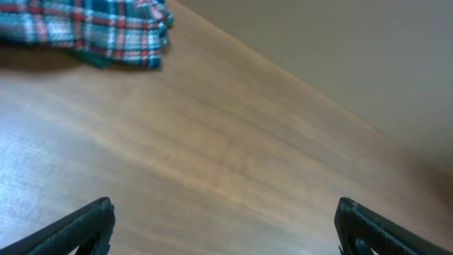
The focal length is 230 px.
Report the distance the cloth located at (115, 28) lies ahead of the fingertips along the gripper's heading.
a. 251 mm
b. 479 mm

a

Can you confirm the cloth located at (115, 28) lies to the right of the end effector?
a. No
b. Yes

a

